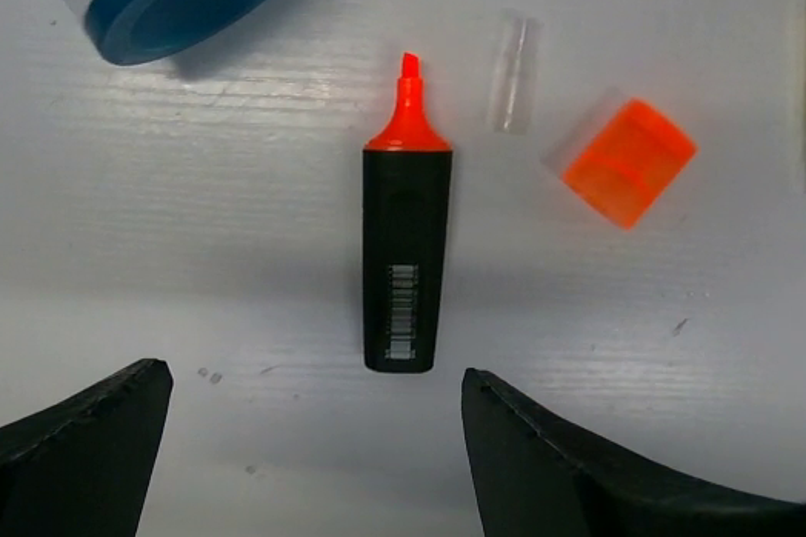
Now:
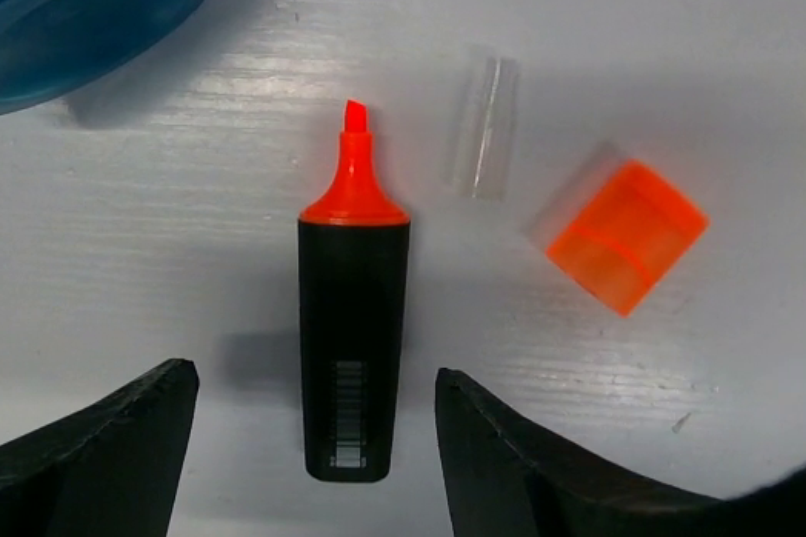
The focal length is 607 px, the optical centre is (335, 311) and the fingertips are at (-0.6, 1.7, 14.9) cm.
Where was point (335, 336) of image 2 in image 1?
[391, 243]
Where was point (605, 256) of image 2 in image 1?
[611, 179]
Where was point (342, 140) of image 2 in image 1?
[399, 84]
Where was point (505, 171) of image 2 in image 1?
[529, 111]
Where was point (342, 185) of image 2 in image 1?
[398, 120]
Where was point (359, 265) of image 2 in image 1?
[410, 184]
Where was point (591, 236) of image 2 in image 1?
[599, 162]
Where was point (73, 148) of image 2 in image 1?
[179, 96]
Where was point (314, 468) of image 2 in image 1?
[371, 360]
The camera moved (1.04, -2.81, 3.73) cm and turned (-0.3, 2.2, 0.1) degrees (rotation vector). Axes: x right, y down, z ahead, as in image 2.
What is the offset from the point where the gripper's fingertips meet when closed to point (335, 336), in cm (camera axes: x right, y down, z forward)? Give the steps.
Same point in image 1: (391, 243)
Lens distortion: small
Without the rotation = (391, 243) rotated by (0.3, -2.2, -0.1) degrees = (367, 240)
Disparity in y = 240 - 336 = -96 px
Pixels from centre = 240 - 311 = -71 px
Depth = (focal length · move down - pixels from centre · move ahead) / disparity = (607 · (-2.81) - (-71) · 3.73) / (-96) = (-1705.67 - (-264.83)) / (-96) = -1440.84 / (-96) = 15.0 cm
Right of the camera = (x - centre x) · depth / focal length = (335 - 335) · 15.0 / 607 = 0.0 cm
Down from the camera = (y - centre y) · depth / focal length = (336 - 311) · 15.0 / 607 = 0.6 cm
From the fingertips = (right, down, depth) - fingertips = (0.0, 0.6, 15.0) - (-0.6, 1.7, 14.9) = (0.6, -1.1, 0.1) cm
Between the fingers? maybe
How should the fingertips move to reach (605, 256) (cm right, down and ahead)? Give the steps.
Same point in image 1: (611, 179)
Lens distortion: small
Without the rotation = (611, 179) rotated by (0.3, -2.2, -0.1) degrees = (583, 177)
Disparity in y = 177 - 256 = -79 px
Pixels from centre = 177 - 311 = -134 px
Depth = (focal length · move down - pixels from centre · move ahead) / disparity = (607 · (-2.81) - (-134) · 3.73) / (-79) = (-1705.67 - (-499.82)) / (-79) = -1205.85 / (-79) = 15.3 cm
Right of the camera = (x - centre x) · depth / focal length = (605 - 335) · 15.3 / 607 = 6.8 cm
Down from the camera = (y - centre y) · depth / focal length = (256 - 311) · 15.3 / 607 = -1.4 cm
From the fingertips = (right, down, depth) - fingertips = (6.8, -1.4, 15.3) - (-0.6, 1.7, 14.9) = (7.4, -3.1, 0.4) cm
Between the fingers? no
